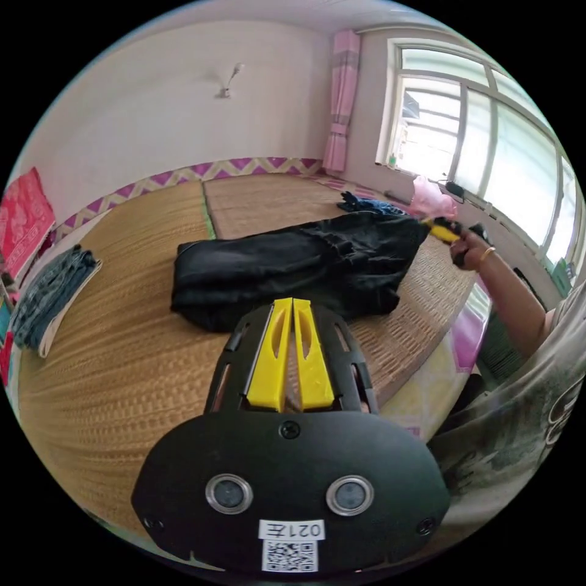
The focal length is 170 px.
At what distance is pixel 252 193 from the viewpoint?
1025 mm

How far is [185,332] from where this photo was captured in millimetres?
297

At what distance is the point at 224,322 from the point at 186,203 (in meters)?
1.01

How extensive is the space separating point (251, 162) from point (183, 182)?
84.2 centimetres

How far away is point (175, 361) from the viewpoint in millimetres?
254

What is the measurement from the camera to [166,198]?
0.99 metres

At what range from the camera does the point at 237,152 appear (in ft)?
5.00

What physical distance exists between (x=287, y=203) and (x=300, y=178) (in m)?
1.07

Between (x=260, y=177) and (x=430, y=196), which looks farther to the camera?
(x=260, y=177)

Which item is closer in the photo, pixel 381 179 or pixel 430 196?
pixel 430 196

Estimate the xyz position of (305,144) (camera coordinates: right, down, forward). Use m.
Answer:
(0.137, -2.071, 1.769)

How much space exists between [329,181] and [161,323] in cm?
202.4

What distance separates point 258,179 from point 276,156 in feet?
2.27

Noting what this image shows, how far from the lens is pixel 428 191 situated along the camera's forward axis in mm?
901

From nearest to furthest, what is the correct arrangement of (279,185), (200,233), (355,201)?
(200,233) → (355,201) → (279,185)

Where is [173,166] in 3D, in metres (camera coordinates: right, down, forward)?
(-1.332, -1.446, 1.265)

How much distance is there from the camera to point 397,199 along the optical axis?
1486 millimetres

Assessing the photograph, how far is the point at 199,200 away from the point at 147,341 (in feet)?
3.28

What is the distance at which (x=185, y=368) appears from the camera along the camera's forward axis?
249 millimetres

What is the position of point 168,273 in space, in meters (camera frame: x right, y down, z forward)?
(-0.362, -0.072, 0.411)

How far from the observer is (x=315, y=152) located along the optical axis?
1.90m

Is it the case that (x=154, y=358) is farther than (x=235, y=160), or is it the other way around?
(x=235, y=160)

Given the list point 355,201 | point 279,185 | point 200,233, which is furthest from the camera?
point 279,185
